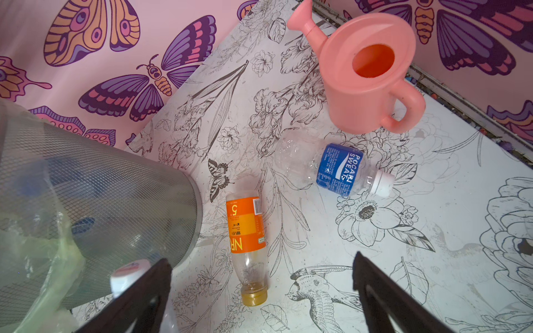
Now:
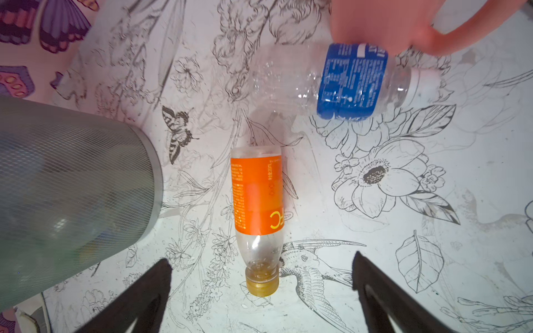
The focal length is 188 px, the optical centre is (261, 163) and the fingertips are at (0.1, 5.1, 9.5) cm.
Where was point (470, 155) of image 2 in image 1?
[432, 198]
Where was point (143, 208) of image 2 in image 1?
[186, 237]
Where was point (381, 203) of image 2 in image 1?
[374, 234]
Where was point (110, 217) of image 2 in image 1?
[165, 239]
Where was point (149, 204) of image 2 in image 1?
[190, 234]
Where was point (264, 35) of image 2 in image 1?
[284, 115]
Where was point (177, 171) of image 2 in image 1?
[215, 208]
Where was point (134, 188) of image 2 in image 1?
[183, 218]
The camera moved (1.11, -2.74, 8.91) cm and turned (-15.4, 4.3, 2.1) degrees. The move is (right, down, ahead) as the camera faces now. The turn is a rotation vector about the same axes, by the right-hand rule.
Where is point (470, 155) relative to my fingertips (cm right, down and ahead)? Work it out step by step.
Same point in image 1: (432, 198)
Lens distortion: small
Without the rotation = (432, 198) rotated by (15.4, -4.3, -2.1) degrees = (407, 141)
Disparity in x = 407 - 470 = -63 px
Pixels from centre = 407 - 261 = 146 px
Depth = (focal length · move right - pixels from centre · move ahead) / disparity = (188 · 1.11 - 146 · 8.91) / (-63) = (208.68 - 1300.86) / (-63) = -1092.18 / (-63) = 17.3 cm
Right of the camera ≈ 19.3 cm
Down from the camera ≈ -0.6 cm
From the fingertips = (right, down, depth) - fingertips = (19.3, -0.6, 17.3) - (0.1, 5.1, 9.5) = (19.2, -5.7, 7.8) cm
Between the fingers? no
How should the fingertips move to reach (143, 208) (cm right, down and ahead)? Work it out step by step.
Same point in image 1: (186, 237)
Lens distortion: small
Without the rotation = (186, 237) rotated by (15.4, -4.3, -2.1) degrees = (177, 187)
Disparity in x = 177 - 143 = 34 px
Pixels from centre = 177 - 261 = -84 px
Depth = (focal length · move right - pixels from centre · move ahead) / disparity = (188 · 1.11 - (-84) · 8.91) / 34 = (208.68 - (-748.44)) / 34 = 957.12 / 34 = 28.2 cm
Right of the camera ≈ -17.7 cm
Down from the camera ≈ 6.3 cm
From the fingertips = (right, down, depth) - fingertips = (-17.7, 6.3, 28.2) - (0.1, 5.1, 9.5) = (-17.8, 1.2, 18.7) cm
Between the fingers? no
